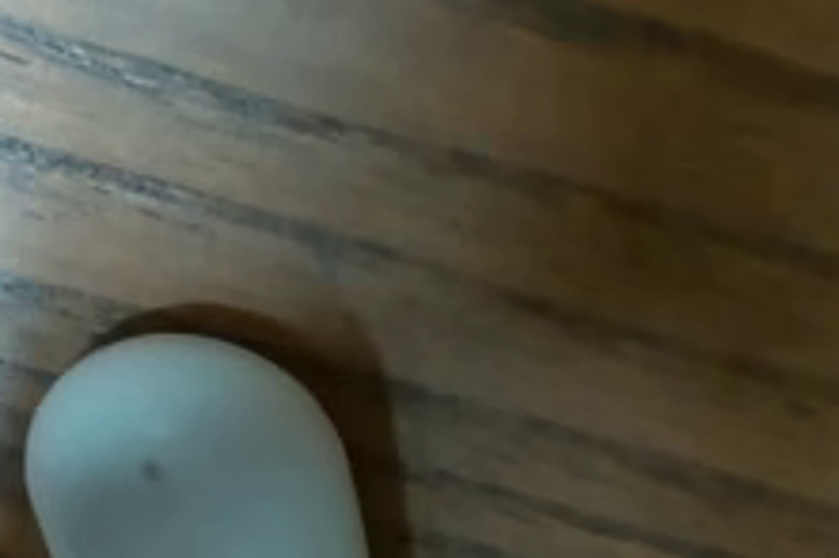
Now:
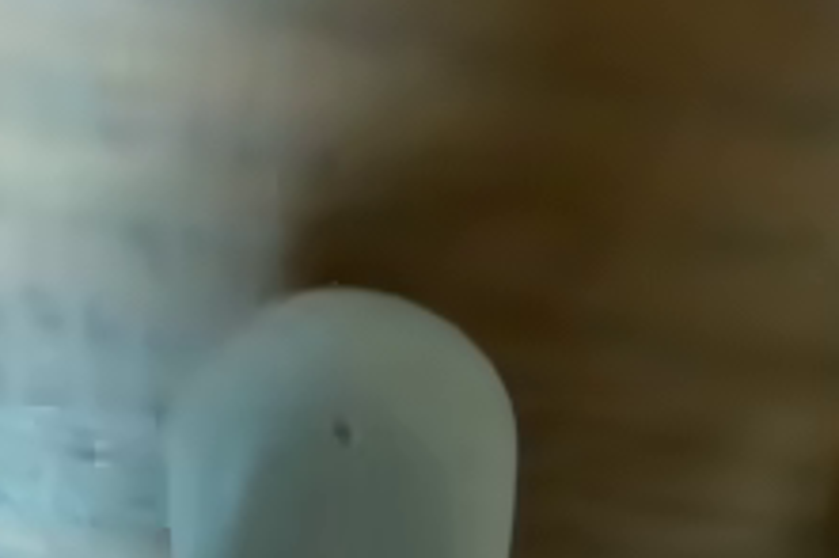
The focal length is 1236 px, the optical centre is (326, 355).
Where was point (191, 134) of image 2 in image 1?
[378, 142]
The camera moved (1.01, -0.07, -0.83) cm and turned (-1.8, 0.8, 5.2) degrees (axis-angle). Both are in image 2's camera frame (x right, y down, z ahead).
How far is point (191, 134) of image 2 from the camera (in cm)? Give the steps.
Same point in image 1: (378, 142)
Lens distortion: small
Without the rotation = (378, 142) rotated by (1.8, -0.8, -5.2) degrees = (340, 99)
Parallax in x = 340 − 191 = 149 px
Pixels from centre = 340 − 326 = 14 px
Depth = (focal length × move right − pixels from centre × move ahead) ÷ parallax = (1236 × 1.01 − 14 × (-0.83)) ÷ 149 = (1248.36 − (-11.62)) ÷ 149 = 1259.98 ÷ 149 = 8.5 cm
